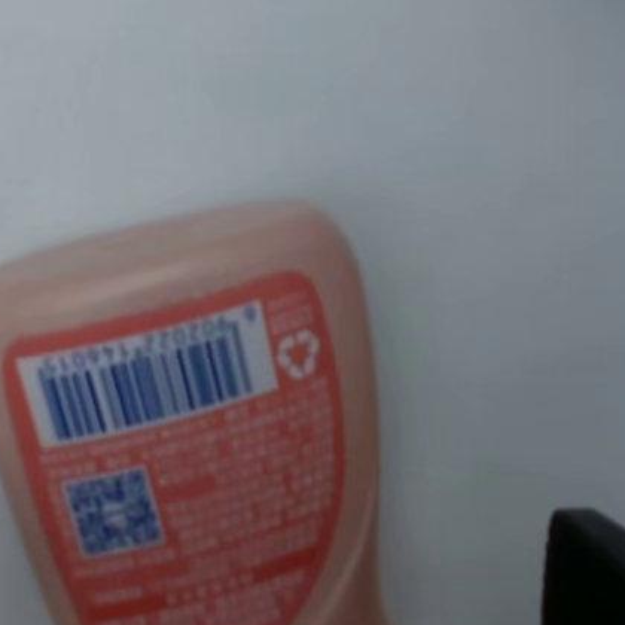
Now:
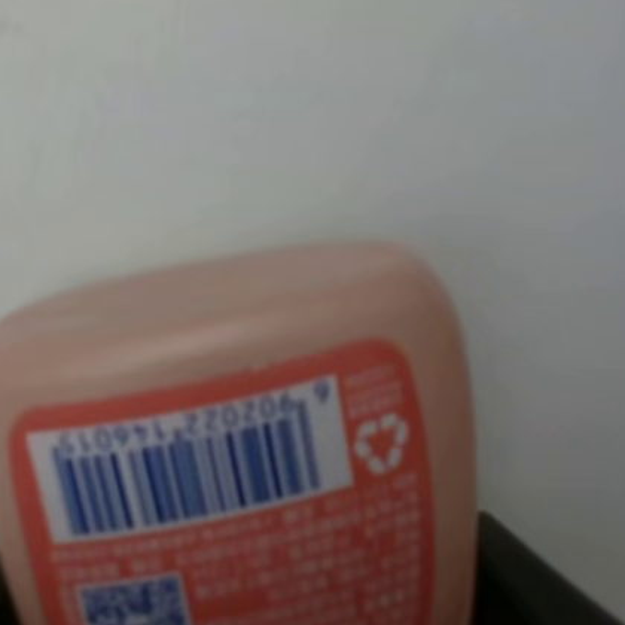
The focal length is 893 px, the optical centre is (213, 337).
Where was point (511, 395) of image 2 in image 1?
[387, 321]
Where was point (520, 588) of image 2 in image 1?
on the gripper
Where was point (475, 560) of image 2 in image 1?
on the gripper
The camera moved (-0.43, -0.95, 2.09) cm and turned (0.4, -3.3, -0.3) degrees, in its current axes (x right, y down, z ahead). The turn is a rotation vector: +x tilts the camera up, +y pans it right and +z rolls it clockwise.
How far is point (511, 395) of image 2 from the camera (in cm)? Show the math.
Same point in image 1: (387, 321)
Lens distortion: small
With the camera's turn undone = (387, 321) rotated by (-0.4, 3.3, 0.3) degrees = (441, 328)
Disparity in x = 441 - 511 = -70 px
Pixels from centre = 441 - 213 = 228 px
Depth = (focal length × move right - pixels from centre × move ahead) / disparity = (893 × (-0.43) - 228 × 2.09) / (-70) = (-383.99 - 476.52) / (-70) = -860.51 / (-70) = 12.3 cm
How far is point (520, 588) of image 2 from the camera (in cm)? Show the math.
Same point in image 1: it moves with the camera, so can't triangulate
Depth by eye ≈ 9.4 cm
